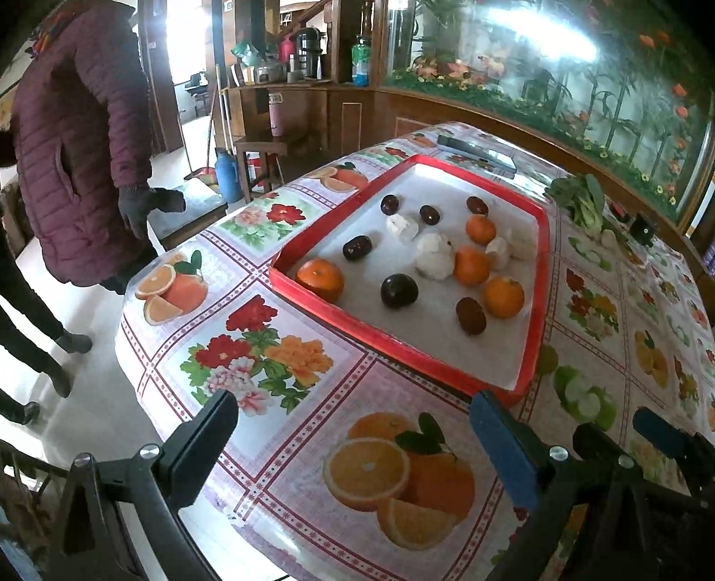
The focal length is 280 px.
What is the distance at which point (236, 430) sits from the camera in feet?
0.47

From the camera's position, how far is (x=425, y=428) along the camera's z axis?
155 mm

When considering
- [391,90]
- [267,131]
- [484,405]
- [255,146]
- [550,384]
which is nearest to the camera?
[484,405]

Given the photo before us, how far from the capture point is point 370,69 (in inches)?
44.48

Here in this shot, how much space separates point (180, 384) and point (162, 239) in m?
0.76

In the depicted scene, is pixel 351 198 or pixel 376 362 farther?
pixel 351 198

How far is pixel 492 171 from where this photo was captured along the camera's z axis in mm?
442

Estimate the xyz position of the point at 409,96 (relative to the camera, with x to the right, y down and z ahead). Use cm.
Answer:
(25.9, -96.7, 114.5)

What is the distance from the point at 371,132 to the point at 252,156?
750mm

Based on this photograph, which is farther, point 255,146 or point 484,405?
point 255,146

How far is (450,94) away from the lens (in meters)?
1.07

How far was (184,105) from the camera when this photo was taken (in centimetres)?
287.1

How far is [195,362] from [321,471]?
0.370 feet

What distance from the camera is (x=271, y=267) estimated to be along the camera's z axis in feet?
0.66

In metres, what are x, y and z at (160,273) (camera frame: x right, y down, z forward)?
(-0.188, -0.019, 0.222)

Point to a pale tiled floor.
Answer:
(69, 361)

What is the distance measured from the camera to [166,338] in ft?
0.59

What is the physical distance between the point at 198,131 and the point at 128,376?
399.8cm
